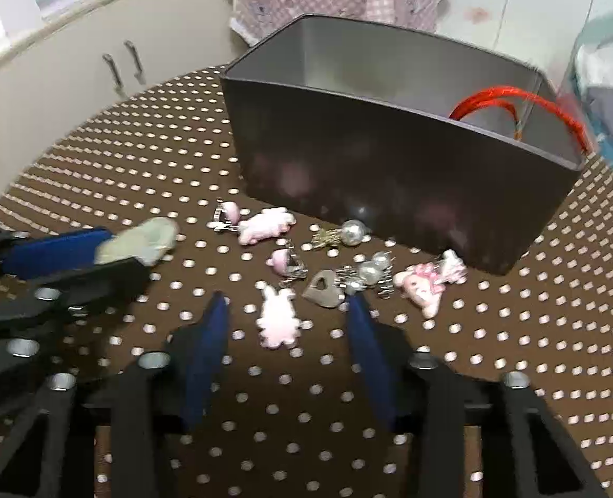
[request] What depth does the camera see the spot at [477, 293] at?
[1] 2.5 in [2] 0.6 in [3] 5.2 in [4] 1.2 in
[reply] [3]
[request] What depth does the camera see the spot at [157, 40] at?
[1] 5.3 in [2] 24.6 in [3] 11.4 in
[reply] [2]
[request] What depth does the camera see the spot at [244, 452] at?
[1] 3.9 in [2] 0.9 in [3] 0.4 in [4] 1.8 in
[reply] [1]
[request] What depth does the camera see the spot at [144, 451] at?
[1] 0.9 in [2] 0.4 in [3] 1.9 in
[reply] [3]
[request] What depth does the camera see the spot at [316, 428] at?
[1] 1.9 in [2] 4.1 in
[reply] [2]
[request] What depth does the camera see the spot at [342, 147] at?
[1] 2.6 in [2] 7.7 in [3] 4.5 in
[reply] [3]
